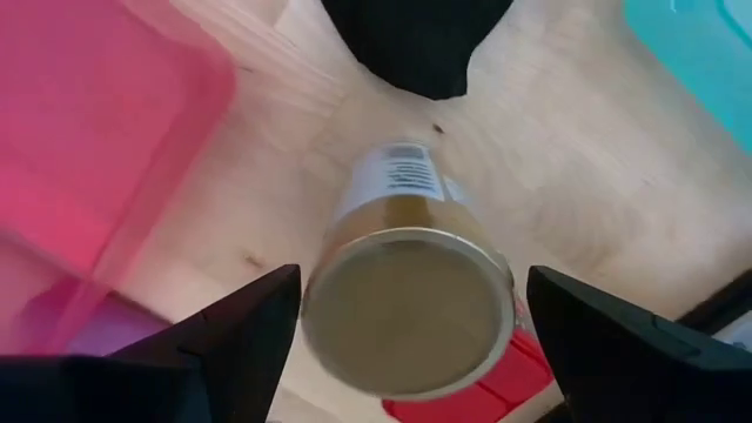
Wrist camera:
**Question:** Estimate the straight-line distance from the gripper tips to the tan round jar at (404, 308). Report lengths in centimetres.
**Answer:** 1.1 cm

